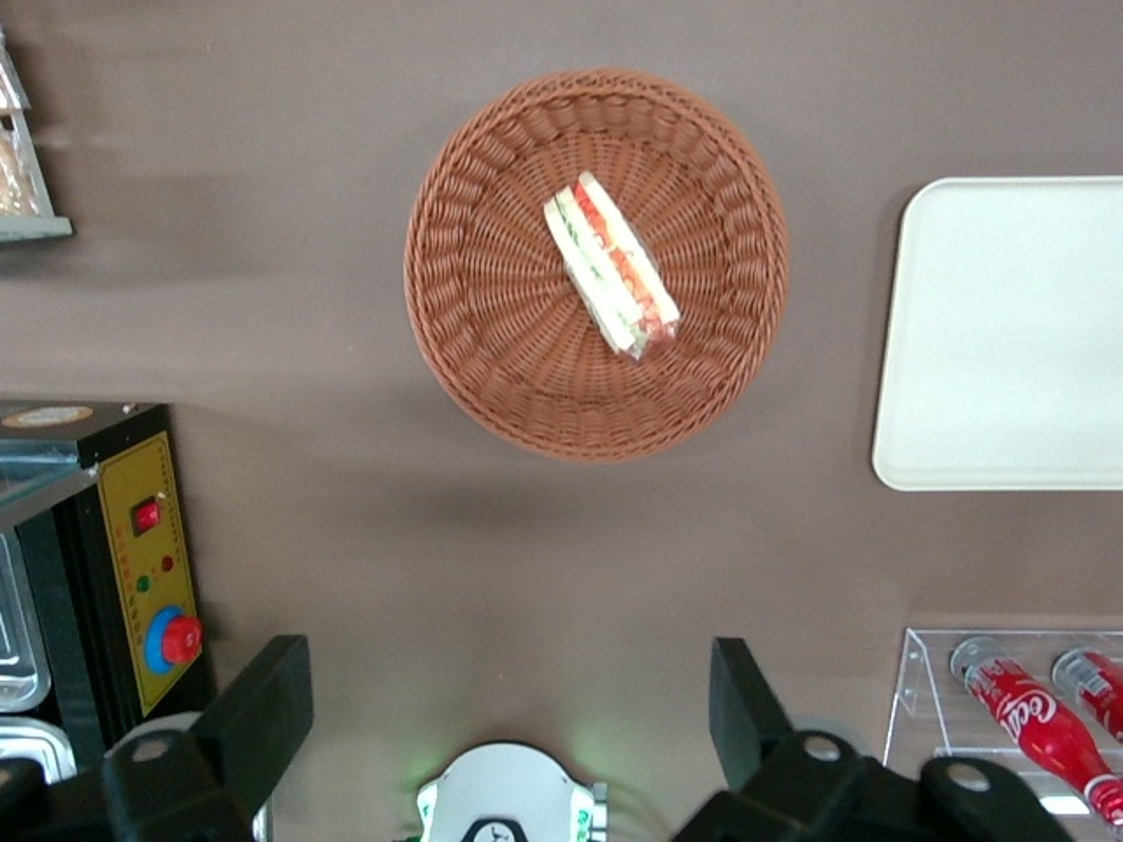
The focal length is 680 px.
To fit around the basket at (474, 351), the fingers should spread 29.2 cm.
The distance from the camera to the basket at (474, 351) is 57.6 cm.
